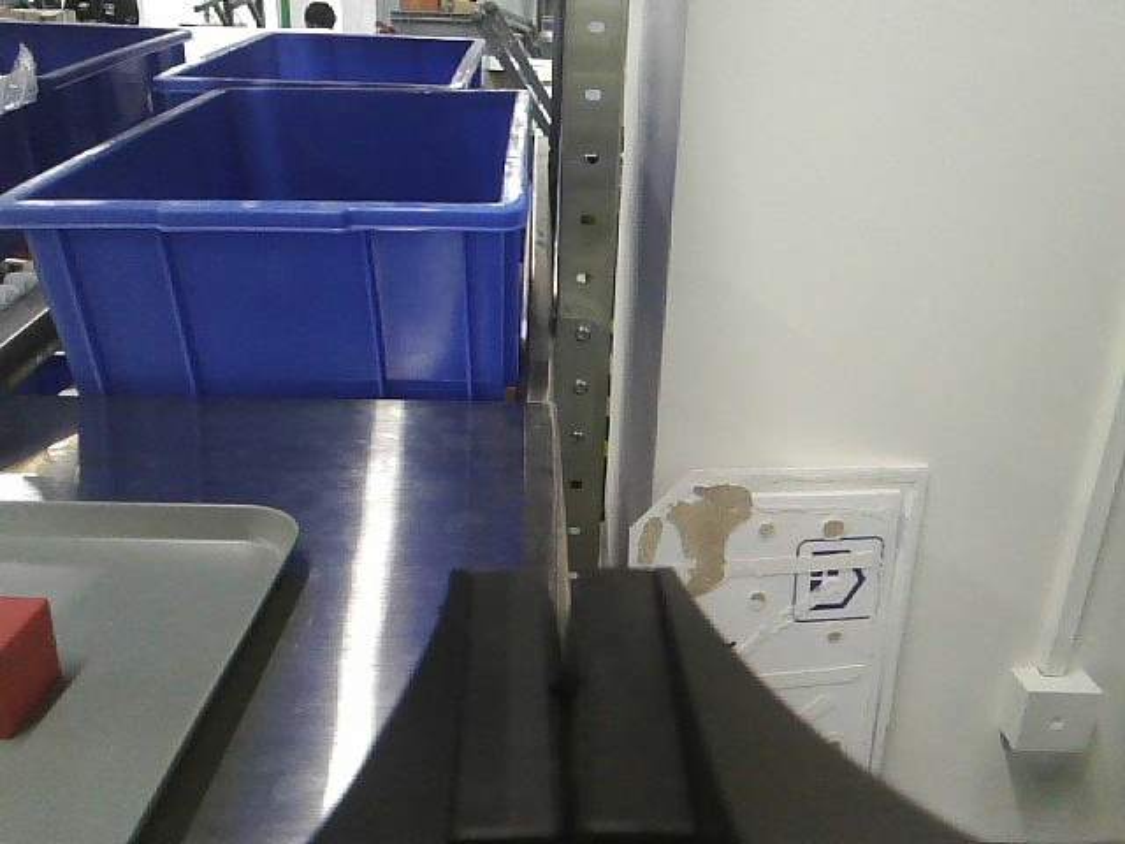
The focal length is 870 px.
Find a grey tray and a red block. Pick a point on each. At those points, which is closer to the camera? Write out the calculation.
Grey tray: at (153, 588), depth ≈ 38.9 cm
Red block: at (29, 651), depth ≈ 30.7 cm
Depths: 30.7 < 38.9
Closer: red block
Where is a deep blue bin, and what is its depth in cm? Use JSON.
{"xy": [95, 69], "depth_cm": 106.9}
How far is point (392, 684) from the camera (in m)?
0.343
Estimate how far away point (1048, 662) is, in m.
0.933
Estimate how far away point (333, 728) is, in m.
0.320
